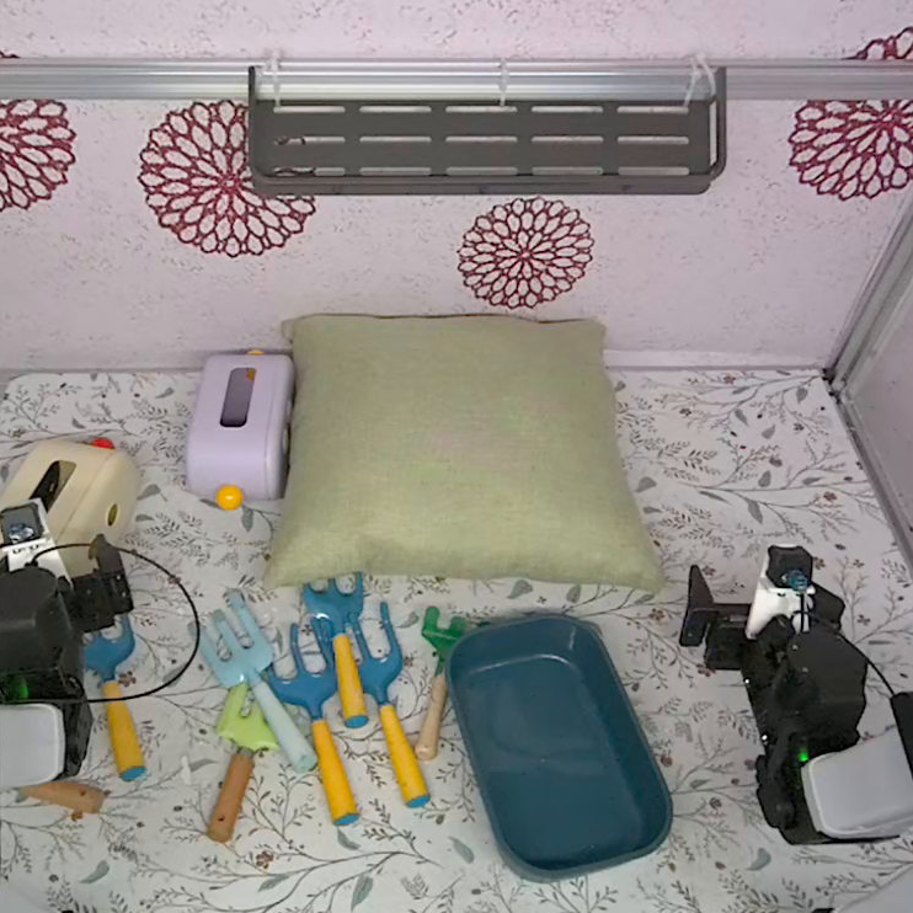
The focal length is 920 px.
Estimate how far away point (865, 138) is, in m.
1.038
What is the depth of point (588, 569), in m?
0.962
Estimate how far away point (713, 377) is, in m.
1.247
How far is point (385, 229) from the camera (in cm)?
112.6
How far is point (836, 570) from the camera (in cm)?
104.5
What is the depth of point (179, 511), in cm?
109.4
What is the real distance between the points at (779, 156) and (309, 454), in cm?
63.6
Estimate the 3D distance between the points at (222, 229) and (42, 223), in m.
0.214
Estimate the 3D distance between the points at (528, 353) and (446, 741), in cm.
45.1
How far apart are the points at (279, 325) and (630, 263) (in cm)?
46.1
